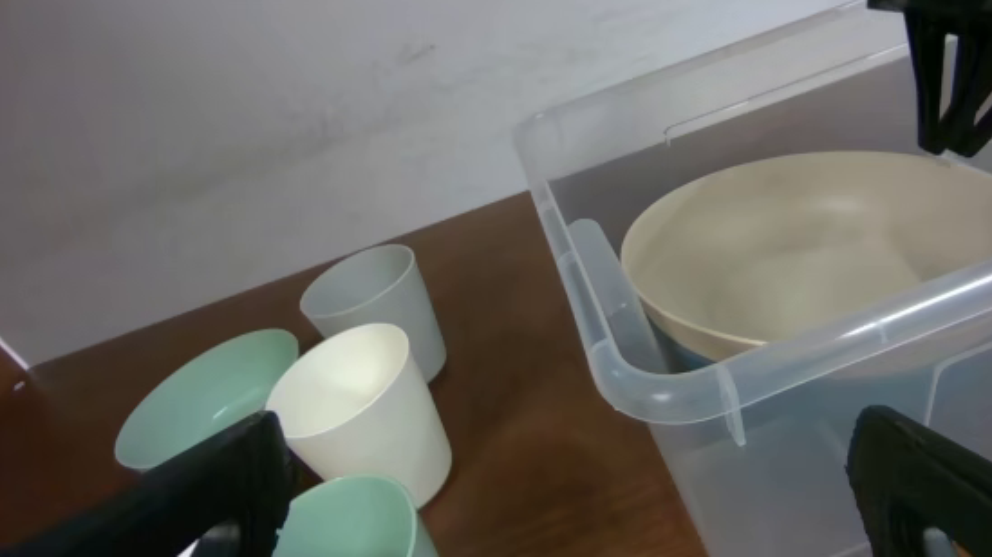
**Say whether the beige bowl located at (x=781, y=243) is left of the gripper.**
No

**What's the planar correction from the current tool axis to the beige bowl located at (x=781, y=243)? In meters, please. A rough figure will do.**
right 0.13, down 0.10

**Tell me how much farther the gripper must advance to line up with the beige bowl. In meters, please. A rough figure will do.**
0.26

